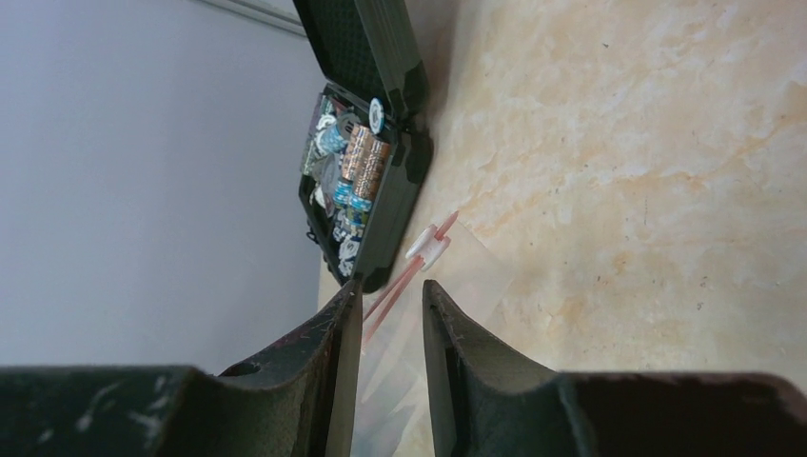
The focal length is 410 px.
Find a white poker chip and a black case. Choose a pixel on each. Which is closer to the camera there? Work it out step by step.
White poker chip: at (377, 109), depth ≈ 46.7 cm
Black case: at (340, 28), depth ≈ 52.7 cm
Comparison: 46.7 < 52.7
Closer to the camera: white poker chip
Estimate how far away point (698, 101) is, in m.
0.228
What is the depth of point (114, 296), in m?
0.647
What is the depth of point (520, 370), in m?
0.073
